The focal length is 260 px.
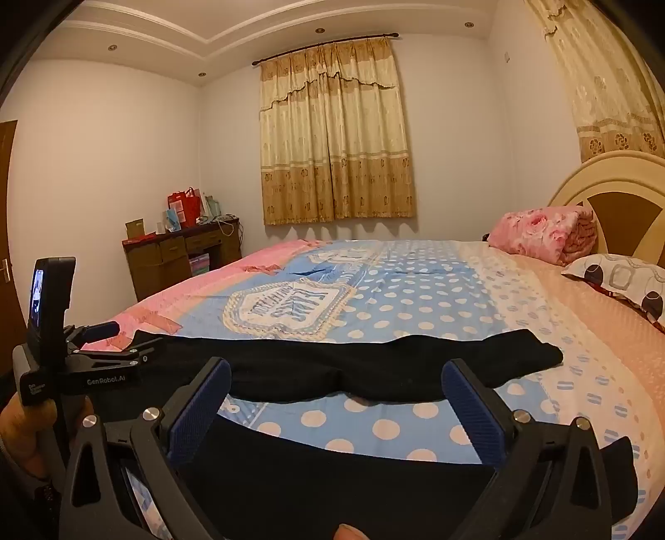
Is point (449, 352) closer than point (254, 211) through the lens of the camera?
Yes

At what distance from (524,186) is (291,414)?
234.4 cm

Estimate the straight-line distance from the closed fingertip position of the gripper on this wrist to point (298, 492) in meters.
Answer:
0.159

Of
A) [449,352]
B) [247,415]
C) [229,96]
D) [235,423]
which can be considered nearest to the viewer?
[235,423]

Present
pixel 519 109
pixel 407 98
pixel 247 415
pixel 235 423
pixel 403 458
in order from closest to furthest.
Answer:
pixel 403 458, pixel 235 423, pixel 247 415, pixel 519 109, pixel 407 98

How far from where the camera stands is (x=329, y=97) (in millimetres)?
1957

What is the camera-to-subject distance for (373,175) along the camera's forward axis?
211.5cm

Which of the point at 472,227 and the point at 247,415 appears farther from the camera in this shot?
the point at 472,227

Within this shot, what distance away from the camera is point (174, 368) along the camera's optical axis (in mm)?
363

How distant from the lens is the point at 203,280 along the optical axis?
78.5 centimetres

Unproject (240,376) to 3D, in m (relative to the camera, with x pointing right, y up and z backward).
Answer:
(-0.146, -0.139, -0.355)

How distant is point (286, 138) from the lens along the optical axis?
219.2 centimetres

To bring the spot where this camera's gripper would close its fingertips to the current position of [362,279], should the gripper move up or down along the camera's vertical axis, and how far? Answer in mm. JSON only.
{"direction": "up", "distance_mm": 56}

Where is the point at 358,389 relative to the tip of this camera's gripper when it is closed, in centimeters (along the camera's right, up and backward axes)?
(2.9, -9.6, -17.6)

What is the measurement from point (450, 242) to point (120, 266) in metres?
2.616

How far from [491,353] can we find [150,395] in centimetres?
55.2

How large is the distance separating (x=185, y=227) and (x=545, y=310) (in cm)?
276.9

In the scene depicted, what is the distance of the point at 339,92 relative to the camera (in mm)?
1912

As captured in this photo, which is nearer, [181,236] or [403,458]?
[403,458]

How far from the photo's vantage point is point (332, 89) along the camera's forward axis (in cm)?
191.9

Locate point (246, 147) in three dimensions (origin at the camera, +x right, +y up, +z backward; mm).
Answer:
(-962, 1507, -2368)

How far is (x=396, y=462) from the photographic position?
197mm

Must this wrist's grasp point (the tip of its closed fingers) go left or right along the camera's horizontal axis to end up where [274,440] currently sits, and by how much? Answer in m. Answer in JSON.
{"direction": "left", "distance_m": 0.067}

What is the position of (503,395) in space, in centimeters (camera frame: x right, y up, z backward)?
(22.2, -14.5, -26.1)

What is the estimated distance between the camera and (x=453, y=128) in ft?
5.941

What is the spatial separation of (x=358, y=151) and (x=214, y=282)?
187.4 centimetres

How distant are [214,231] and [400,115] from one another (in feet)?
6.785
